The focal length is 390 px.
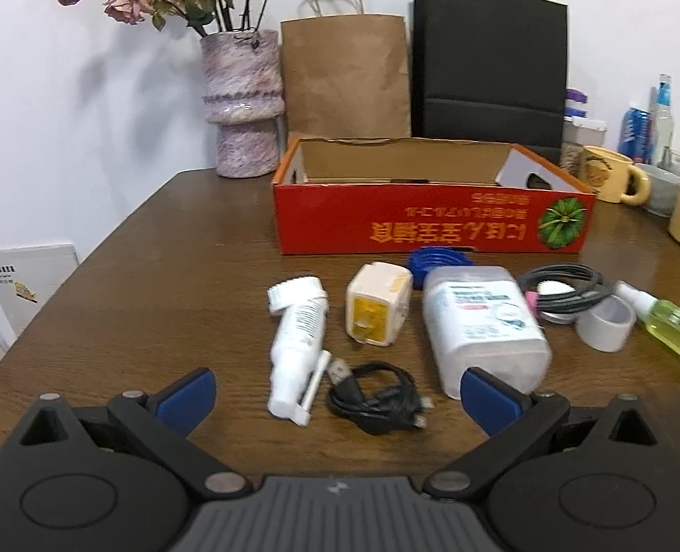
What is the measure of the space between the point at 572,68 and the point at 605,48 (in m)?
0.109

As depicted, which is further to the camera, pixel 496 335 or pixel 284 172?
pixel 284 172

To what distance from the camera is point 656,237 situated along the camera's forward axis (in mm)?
410

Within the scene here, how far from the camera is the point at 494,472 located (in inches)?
2.42

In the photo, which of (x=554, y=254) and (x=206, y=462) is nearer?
(x=206, y=462)

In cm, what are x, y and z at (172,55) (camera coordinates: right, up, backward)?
(-31.3, 41.1, -58.1)

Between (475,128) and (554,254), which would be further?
(475,128)

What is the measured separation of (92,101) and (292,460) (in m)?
0.788

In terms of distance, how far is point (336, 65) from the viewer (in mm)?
554

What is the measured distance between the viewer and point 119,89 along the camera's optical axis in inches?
23.77

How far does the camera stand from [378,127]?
59.2 cm

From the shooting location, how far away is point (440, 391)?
217 mm

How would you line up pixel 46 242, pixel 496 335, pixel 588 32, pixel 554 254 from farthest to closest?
1. pixel 46 242
2. pixel 588 32
3. pixel 554 254
4. pixel 496 335

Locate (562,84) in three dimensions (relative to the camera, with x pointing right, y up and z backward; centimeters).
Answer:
(37.0, 32.0, -50.3)

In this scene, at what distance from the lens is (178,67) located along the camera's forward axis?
23.39 inches

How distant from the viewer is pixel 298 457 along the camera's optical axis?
0.595 ft

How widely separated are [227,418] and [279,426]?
0.031 meters

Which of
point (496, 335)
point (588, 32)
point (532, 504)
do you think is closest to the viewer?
point (532, 504)

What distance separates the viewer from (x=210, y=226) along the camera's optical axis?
43.5 cm

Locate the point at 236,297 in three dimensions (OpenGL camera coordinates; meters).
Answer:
(-0.085, -0.018, -0.308)

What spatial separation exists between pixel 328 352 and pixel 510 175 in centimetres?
42.5

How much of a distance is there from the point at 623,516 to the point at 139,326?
0.311 metres

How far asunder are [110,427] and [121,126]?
29.99 inches
